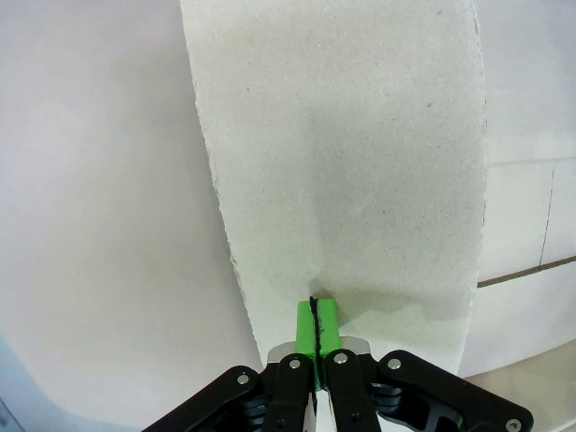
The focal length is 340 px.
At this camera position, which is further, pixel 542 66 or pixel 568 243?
pixel 568 243

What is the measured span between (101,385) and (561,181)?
502mm

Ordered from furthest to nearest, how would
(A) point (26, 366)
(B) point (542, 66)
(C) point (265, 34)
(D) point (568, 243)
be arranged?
(A) point (26, 366), (D) point (568, 243), (B) point (542, 66), (C) point (265, 34)

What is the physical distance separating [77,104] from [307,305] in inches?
8.24

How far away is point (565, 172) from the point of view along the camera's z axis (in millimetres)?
201

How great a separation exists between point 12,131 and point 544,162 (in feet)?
1.389

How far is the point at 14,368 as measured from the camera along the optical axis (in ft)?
1.124

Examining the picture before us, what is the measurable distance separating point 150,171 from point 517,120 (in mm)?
257

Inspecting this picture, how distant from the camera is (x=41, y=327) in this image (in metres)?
0.295

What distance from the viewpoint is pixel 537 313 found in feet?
0.826

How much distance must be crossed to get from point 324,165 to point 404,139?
3.0 cm

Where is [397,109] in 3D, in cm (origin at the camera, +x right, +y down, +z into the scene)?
(3.8, -3.7, 10.9)

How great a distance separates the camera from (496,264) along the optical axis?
23.4 cm

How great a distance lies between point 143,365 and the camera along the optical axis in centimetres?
29.9

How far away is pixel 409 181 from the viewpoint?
4.62 inches

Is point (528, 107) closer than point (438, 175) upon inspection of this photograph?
No

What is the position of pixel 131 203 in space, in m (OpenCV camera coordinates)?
(-0.114, -0.009, 0.231)

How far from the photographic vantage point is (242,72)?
0.377 ft

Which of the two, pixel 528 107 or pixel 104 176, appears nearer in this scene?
pixel 528 107

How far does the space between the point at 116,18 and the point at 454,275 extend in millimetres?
245

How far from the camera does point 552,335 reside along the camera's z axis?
0.263 metres

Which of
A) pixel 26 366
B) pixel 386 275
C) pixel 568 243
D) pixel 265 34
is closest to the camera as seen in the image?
pixel 265 34

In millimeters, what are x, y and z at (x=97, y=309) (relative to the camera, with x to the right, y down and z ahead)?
(-177, 87, 274)
